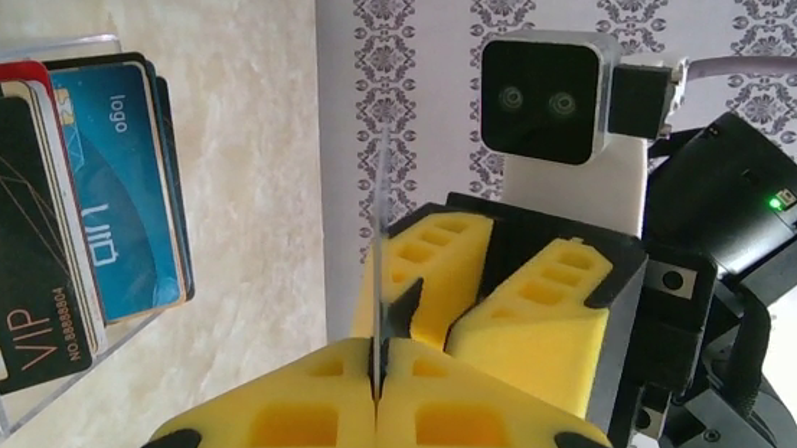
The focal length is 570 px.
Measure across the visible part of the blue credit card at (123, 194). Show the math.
Actual size ≈ 8.5 cm
Opposite edges: (96, 65), (148, 309)
Size in the image = √((148 − 96)² + (309 − 65)²) = 249 px
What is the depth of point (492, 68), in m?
0.195
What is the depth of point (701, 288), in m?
0.177
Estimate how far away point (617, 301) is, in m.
0.138
